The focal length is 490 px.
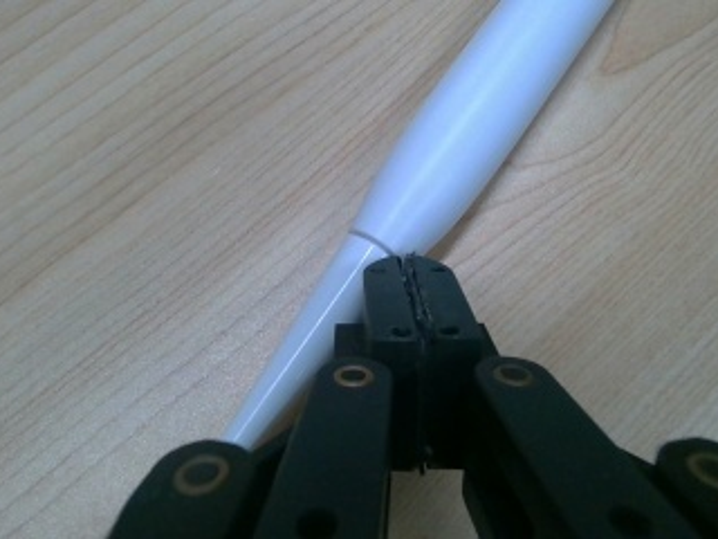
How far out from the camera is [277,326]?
12.1 centimetres

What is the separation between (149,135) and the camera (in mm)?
135

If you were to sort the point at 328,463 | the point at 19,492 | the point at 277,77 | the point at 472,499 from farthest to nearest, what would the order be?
the point at 277,77 → the point at 19,492 → the point at 472,499 → the point at 328,463

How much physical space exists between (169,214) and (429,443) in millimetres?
90

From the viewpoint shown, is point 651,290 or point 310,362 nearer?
point 310,362

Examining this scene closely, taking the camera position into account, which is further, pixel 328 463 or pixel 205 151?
pixel 205 151

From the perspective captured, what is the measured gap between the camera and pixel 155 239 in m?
0.127

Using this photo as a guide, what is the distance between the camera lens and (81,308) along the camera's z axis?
0.122 metres

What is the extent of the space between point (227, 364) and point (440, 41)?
0.361 feet

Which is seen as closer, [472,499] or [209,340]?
[472,499]

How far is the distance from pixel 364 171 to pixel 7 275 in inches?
3.82

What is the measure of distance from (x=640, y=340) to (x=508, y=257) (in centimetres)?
3.8

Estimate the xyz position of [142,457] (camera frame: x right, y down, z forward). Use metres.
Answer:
(-0.051, 0.044, 0.113)

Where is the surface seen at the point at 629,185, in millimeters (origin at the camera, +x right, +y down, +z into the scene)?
(73, -23, 132)

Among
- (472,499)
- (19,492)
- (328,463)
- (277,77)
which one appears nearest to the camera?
(328,463)

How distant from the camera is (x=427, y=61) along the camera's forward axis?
0.468ft

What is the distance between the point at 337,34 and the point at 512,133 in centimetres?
6.1

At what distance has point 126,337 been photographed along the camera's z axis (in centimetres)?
12.0

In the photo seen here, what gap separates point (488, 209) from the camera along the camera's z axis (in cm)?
13.0

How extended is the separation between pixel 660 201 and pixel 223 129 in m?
0.121

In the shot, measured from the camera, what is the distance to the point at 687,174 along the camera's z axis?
0.133 metres

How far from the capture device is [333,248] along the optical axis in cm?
12.7

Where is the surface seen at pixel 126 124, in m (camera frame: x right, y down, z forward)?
(-0.066, -0.041, 0.136)
